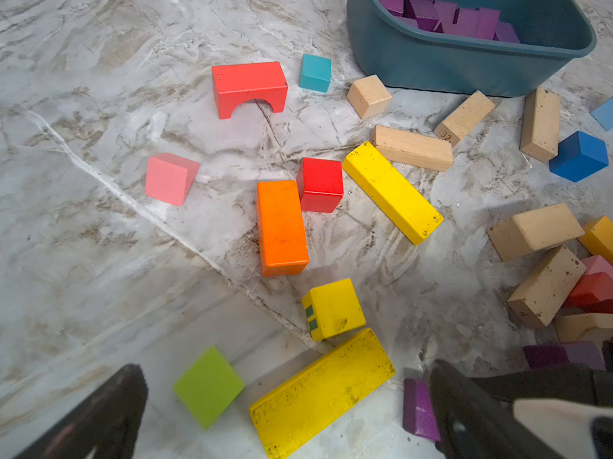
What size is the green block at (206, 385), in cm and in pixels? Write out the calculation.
Actual size ≈ 2.9 cm
Edge pixels: (189, 368), (227, 406)
Size in the image = sqrt((227 - 189)^2 + (406 - 368)^2) = 54 px
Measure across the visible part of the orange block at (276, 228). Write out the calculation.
Actual size ≈ 3.0 cm
Edge pixels: (258, 230), (303, 226)
Size in the image = sqrt((303 - 258)^2 + (230 - 226)^2) = 45 px
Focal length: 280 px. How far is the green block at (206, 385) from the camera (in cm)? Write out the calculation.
Depth = focal length * actual size / size in the image = 280 * 2.9 / 54 = 15.0 cm
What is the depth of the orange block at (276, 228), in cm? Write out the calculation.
Depth = focal length * actual size / size in the image = 280 * 3.0 / 45 = 18.7 cm
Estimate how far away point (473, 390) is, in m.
0.078
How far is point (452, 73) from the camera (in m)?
0.278
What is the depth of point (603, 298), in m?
0.209
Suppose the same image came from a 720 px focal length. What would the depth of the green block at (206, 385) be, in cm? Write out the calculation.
Depth = focal length * actual size / size in the image = 720 * 2.9 / 54 = 38.7 cm
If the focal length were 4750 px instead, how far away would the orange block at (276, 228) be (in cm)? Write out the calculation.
Depth = focal length * actual size / size in the image = 4750 * 3.0 / 45 = 316.7 cm
